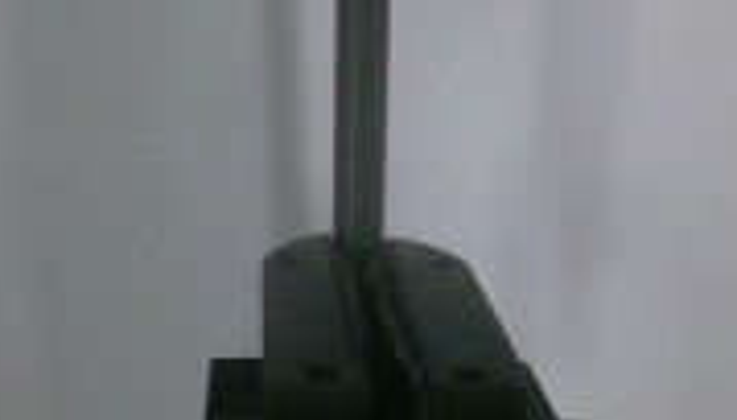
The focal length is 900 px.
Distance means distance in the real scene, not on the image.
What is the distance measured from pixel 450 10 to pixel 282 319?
0.282ft

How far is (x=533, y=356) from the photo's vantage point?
15.3 centimetres

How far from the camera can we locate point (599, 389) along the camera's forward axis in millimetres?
153

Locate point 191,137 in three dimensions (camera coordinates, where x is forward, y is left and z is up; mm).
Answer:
(154, 31, 12)

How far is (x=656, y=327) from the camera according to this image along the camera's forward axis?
0.153 metres

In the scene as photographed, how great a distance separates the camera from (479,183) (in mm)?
154

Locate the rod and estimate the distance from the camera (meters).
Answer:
(360,14), 0.094 meters

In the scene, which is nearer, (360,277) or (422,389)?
(422,389)

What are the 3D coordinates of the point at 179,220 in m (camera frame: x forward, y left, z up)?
(0.154, 0.033, -0.002)

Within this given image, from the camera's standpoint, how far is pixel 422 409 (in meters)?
0.074

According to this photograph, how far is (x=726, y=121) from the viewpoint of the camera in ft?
0.505

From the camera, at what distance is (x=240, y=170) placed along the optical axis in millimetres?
154

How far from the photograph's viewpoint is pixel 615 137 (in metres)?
0.154

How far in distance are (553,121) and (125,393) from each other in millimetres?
87

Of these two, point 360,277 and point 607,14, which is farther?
point 607,14

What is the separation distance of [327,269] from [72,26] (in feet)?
0.286

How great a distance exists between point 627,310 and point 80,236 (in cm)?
9.4
